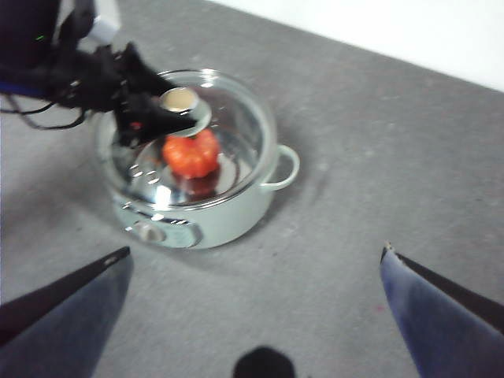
(1) Quick one: fingertip distance to the pumpkin near 190,153, in cm?
Solution: 37.9
